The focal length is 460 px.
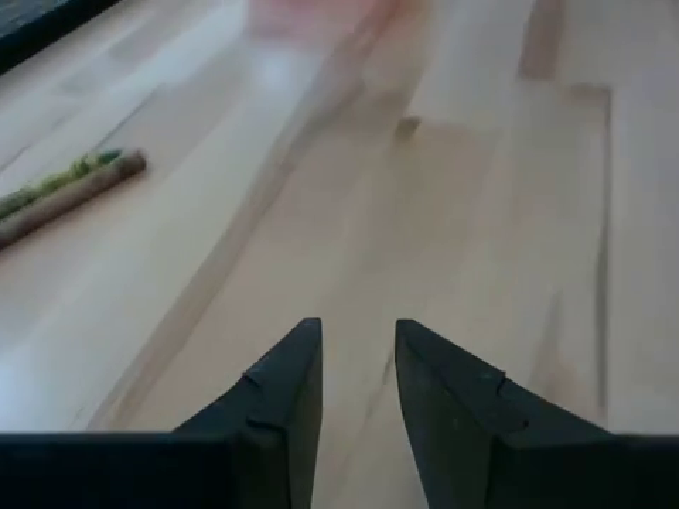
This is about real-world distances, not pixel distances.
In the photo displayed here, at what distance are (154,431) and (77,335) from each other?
0.159ft

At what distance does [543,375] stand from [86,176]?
193mm

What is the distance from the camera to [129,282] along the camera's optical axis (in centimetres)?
16.1

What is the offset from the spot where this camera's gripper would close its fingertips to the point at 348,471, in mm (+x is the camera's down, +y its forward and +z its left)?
(34, 4, 3)

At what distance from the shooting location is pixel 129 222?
18.3 cm

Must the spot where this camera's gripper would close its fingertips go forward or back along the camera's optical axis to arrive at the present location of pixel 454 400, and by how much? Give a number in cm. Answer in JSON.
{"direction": "back", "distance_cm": 3.9}

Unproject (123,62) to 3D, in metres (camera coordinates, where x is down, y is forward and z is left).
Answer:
(-0.122, 0.285, 0.138)

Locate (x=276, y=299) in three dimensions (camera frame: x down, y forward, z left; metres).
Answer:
(0.015, 0.152, 0.021)

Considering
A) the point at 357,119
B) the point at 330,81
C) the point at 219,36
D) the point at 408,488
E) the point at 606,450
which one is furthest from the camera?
the point at 219,36

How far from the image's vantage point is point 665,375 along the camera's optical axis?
124 millimetres

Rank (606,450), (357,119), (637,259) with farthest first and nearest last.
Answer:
(357,119) > (637,259) > (606,450)

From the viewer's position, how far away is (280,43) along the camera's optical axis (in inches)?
11.17

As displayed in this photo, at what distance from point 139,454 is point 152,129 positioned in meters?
0.226

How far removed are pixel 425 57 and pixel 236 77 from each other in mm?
106

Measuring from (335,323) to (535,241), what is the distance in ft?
0.244

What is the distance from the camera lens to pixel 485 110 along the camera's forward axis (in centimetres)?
21.5

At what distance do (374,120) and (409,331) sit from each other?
0.468ft

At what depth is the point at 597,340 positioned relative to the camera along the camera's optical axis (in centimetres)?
13.3

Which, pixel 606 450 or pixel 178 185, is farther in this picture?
pixel 178 185

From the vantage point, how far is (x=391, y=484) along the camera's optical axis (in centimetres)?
11.1

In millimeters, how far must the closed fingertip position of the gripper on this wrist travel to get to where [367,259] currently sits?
54

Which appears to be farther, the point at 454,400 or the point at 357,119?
the point at 357,119

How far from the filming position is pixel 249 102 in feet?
0.785

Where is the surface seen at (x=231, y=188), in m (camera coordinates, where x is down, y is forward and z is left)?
(-0.028, 0.192, 0.046)

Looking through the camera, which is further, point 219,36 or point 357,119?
point 219,36

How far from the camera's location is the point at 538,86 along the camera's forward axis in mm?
225

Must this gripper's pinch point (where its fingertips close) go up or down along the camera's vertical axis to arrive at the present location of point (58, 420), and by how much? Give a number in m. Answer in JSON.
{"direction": "down", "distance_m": 0.028}
